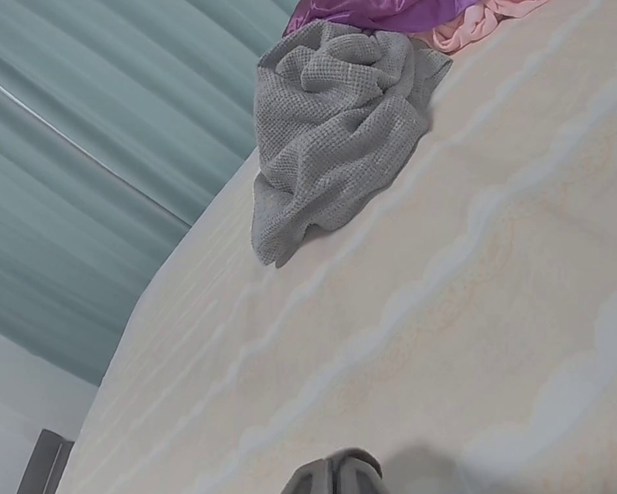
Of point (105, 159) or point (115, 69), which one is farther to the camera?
point (105, 159)

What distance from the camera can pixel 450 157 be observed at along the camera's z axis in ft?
0.61

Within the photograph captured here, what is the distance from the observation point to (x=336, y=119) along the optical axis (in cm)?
21.1

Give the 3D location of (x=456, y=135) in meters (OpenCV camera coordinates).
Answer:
(0.091, -0.071, 0.197)

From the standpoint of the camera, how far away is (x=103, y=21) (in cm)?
113.5

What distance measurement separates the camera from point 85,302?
5.919 ft

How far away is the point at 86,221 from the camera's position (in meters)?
1.56

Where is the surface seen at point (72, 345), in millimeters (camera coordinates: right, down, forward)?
(-1613, 624, 1959)

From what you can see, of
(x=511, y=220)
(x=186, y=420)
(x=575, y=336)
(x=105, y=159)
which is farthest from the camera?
(x=105, y=159)

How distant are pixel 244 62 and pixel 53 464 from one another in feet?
8.26

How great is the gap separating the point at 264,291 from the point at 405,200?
0.14 metres

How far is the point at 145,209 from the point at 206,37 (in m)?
0.82

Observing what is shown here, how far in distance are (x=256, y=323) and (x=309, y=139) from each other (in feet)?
0.45

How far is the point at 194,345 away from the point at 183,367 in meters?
0.03

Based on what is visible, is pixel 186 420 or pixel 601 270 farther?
pixel 186 420

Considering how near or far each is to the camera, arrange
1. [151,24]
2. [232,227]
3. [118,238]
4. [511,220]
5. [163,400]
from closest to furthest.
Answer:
[511,220] → [163,400] → [232,227] → [151,24] → [118,238]

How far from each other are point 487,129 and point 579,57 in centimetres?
7.1

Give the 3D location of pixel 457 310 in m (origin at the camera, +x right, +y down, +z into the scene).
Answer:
(0.056, 0.023, 0.119)

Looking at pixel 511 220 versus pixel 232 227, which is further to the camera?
pixel 232 227

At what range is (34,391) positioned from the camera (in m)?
1.80

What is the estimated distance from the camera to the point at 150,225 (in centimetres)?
160.5

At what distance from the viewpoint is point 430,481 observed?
0.280ft

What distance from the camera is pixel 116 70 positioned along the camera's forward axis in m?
1.24
